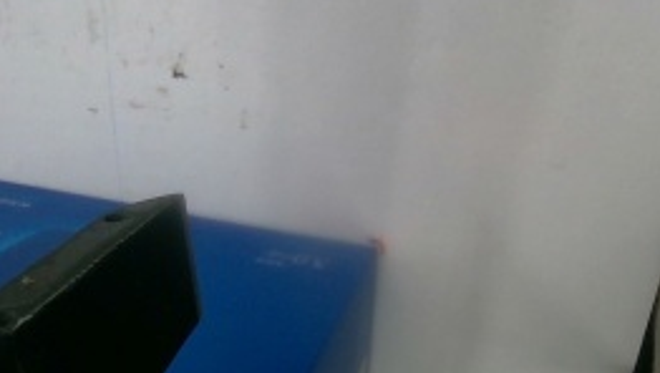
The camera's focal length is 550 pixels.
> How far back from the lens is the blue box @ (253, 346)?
Estimated at 21.3 centimetres.
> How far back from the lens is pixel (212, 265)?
26.8 centimetres from the camera.
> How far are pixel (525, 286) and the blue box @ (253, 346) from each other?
I'd say 14.6 centimetres.
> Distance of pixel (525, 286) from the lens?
I'd estimate 27.6 centimetres.
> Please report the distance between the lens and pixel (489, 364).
That's 29.7 centimetres.
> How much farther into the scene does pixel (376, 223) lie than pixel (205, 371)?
9.0 centimetres more distance.
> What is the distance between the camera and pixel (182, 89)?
29.8 centimetres, roughly.
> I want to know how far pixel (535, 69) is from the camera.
Close to 24.2 centimetres.
